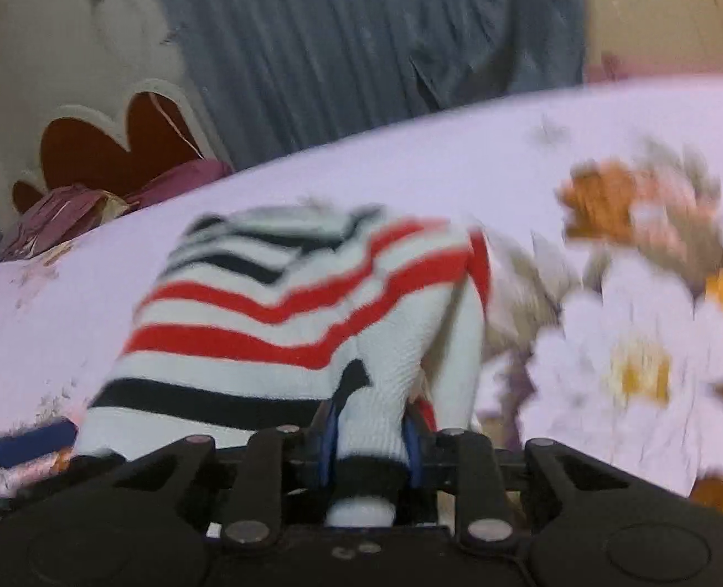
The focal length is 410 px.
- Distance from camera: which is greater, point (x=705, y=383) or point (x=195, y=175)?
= point (x=195, y=175)
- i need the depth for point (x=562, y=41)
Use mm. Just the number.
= 998
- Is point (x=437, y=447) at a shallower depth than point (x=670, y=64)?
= Yes.
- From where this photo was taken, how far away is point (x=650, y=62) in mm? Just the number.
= 1066
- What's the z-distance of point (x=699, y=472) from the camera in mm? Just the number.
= 116
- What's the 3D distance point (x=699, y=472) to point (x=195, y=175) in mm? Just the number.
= 1713
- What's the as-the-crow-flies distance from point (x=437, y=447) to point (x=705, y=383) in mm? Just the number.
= 149
